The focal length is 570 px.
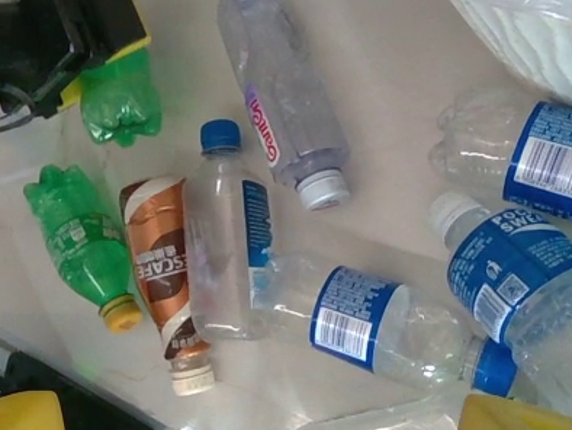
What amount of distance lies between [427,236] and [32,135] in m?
0.412

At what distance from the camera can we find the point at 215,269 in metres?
0.396

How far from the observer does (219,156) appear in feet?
1.400

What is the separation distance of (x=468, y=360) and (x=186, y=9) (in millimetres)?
374

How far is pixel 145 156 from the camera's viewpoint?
50.8cm

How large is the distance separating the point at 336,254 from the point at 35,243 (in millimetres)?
335

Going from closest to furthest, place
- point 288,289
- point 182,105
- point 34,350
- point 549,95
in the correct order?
point 549,95 < point 288,289 < point 182,105 < point 34,350

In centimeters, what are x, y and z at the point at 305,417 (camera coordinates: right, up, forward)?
(1.3, -14.3, 40.2)

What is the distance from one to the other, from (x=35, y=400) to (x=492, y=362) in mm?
276

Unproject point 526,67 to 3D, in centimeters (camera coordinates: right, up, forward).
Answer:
(11.4, 7.0, 27.9)

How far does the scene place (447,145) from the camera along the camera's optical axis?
0.330 metres

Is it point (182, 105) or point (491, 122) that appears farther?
point (182, 105)

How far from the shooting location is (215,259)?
39.8 cm

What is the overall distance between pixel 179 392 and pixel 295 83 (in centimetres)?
24.1

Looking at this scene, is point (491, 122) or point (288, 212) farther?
point (288, 212)

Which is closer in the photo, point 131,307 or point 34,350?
point 131,307

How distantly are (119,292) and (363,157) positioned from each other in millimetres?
224

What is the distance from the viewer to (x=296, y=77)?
0.399 metres

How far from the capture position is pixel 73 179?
1.626 ft

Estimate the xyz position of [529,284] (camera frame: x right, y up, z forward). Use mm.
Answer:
(116, -33, 279)

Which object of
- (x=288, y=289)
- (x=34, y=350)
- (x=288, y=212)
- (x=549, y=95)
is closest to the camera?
(x=549, y=95)

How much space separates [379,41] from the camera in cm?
41.0

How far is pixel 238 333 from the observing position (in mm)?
383
